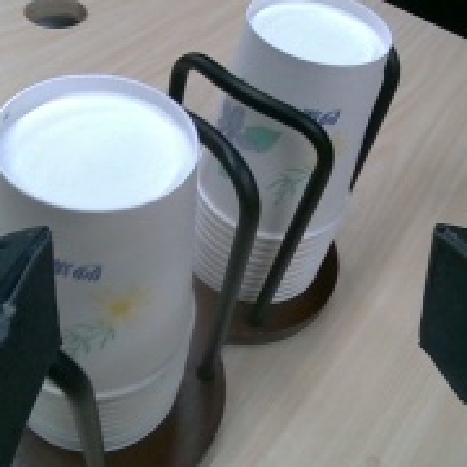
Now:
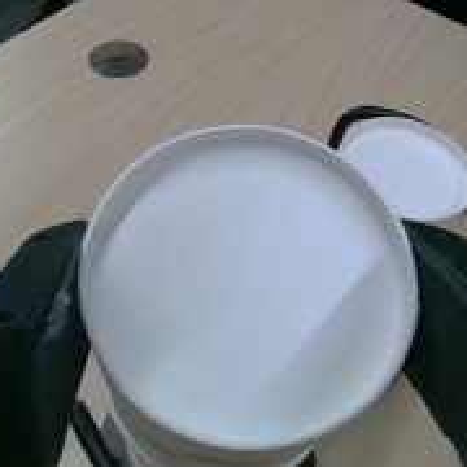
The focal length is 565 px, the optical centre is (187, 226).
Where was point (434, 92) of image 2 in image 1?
hidden
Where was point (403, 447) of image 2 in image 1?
[326, 381]
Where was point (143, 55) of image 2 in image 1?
[82, 12]
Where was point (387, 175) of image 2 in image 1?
[300, 34]
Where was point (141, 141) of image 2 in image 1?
hidden
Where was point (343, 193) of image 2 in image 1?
moved
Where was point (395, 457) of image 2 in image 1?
[317, 391]
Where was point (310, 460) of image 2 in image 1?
[220, 385]
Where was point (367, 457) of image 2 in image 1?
[286, 390]
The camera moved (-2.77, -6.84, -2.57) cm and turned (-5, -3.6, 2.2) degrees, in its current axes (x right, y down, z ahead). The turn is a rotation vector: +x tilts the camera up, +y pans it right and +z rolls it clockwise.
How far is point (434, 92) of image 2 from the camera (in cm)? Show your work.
Same point in image 1: hidden, so can't triangulate
Depth ≈ 45.9 cm
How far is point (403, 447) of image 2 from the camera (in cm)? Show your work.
Same point in image 1: (326, 381)
Lens distortion: small
With the camera's turn undone = (326, 381) rotated by (5, 3.6, -2.2) degrees = (366, 325)
Parallax in y = 325 - 447 = -122 px
Pixels from centre = 325 - 226 = 99 px
Depth = (focal length * move down - pixels from centre * move ahead) / parallax = (565 * (-6.84) - 99 * (-2.57)) / (-122) = (-3864.6 - (-254.43)) / (-122) = -3610.17 / (-122) = 29.6 cm
